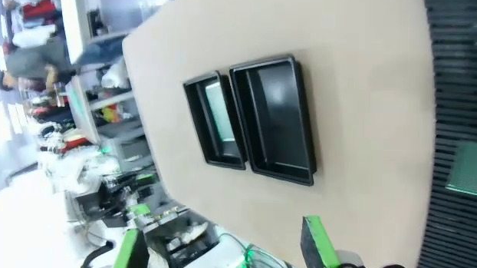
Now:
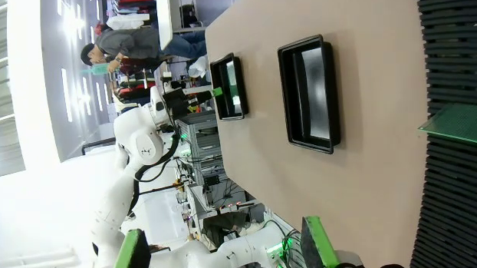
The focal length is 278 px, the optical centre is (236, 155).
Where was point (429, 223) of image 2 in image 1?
[429, 246]
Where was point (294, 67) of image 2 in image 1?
[249, 87]
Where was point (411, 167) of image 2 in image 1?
[405, 194]
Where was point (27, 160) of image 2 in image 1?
out of view
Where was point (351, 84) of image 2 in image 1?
[329, 110]
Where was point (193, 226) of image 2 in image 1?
hidden
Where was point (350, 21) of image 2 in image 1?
[327, 38]
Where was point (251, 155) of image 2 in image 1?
[199, 178]
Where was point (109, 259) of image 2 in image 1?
out of view
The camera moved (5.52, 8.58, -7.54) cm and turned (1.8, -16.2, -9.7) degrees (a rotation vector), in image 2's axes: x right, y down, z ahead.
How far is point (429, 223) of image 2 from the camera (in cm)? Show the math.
In image 1: (429, 246)
Lens distortion: too large to triangulate
Estimated depth ≈ 27.4 cm
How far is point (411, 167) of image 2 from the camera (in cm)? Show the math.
In image 1: (405, 194)
Lens distortion: too large to triangulate
Estimated depth ≈ 31.2 cm
